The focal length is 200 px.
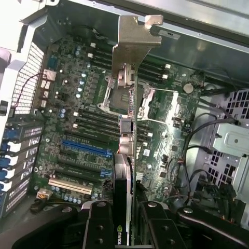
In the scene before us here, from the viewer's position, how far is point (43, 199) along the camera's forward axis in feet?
1.189

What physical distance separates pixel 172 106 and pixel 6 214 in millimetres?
328

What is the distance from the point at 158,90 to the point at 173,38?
0.123m

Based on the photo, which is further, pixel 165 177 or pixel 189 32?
pixel 165 177

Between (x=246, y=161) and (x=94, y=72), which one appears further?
(x=94, y=72)

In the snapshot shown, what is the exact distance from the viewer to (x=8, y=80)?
24.3 cm

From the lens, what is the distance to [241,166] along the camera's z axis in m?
0.348

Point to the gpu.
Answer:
[127, 150]

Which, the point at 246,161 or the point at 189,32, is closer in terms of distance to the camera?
the point at 189,32

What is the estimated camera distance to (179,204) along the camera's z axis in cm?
42.1

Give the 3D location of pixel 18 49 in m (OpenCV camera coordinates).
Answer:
(-0.137, -0.098, 0.257)

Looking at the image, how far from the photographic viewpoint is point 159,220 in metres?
0.092

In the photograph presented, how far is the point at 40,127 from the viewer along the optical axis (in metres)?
0.377

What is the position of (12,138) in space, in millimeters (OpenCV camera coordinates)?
(-160, 20, 282)

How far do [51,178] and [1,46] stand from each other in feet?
0.938

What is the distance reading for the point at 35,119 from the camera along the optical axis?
37.0cm

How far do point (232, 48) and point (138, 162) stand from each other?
25.2 centimetres

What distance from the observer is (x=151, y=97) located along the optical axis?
1.306ft
